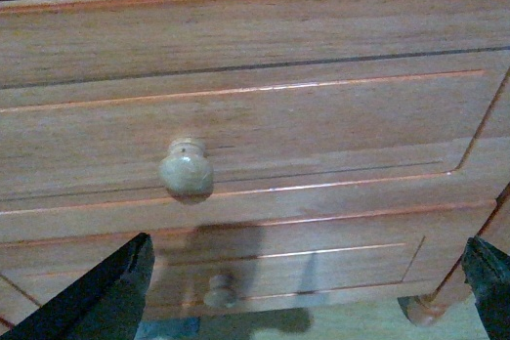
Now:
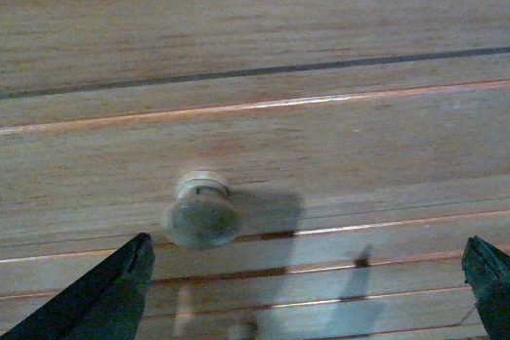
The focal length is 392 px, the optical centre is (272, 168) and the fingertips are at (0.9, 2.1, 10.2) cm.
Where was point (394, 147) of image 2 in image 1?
[319, 122]
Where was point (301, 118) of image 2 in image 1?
[253, 101]
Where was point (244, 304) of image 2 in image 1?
[222, 254]
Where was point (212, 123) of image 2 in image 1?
[193, 103]
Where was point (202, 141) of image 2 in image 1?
[186, 115]
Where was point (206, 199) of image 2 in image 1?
[190, 155]
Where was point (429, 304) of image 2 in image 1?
[372, 259]
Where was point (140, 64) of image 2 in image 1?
[146, 63]
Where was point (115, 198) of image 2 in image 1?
[126, 158]
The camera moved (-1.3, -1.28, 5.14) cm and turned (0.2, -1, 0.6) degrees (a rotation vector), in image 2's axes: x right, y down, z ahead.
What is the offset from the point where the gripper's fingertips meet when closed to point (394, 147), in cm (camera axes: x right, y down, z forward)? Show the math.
Match in image 1: (319, 122)
Lens distortion: small
Without the rotation = (319, 122) rotated by (-0.2, 1, -0.6) degrees = (325, 123)
Parallax in x = 325 − 394 = -69 px
Pixels from centre = 325 − 272 = 53 px
Depth = (focal length × move right − pixels from centre × move ahead) / parallax = (392 × (-1.3) − 53 × 5.14) / (-69) = (-509.6 − 272.42) / (-69) = -782.02 / (-69) = 11.3 cm
Right of the camera = (x − centre x) × depth / focal length = (394 − 272) × 11.3 / 392 = 3.5 cm
Down from the camera = (y − centre y) × depth / focal length = (147 − 168) × 11.3 / 392 = -0.6 cm
From the fingertips = (right, down, depth) − fingertips = (3.5, -0.6, 11.3) − (0.9, 2.1, 10.2) = (2.6, -2.7, 1.1) cm
Between the fingers? no
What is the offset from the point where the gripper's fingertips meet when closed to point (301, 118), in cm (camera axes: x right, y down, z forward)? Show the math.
Match in image 1: (253, 101)
Lens distortion: small
Without the rotation = (253, 101) rotated by (-0.2, 1, -0.6) degrees = (259, 103)
Parallax in x = 259 − 301 = -42 px
Pixels from centre = 259 − 272 = -13 px
Depth = (focal length × move right − pixels from centre × move ahead) / parallax = (392 × (-1.3) − (-13) × 5.14) / (-42) = (-509.6 − (-66.82)) / (-42) = -442.78 / (-42) = 10.5 cm
Right of the camera = (x − centre x) × depth / focal length = (301 − 272) × 10.5 / 392 = 0.8 cm
Down from the camera = (y − centre y) × depth / focal length = (118 − 168) × 10.5 / 392 = -1.3 cm
From the fingertips = (right, down, depth) − fingertips = (0.8, -1.3, 10.5) − (0.9, 2.1, 10.2) = (-0.1, -3.4, 0.3) cm
Between the fingers? no
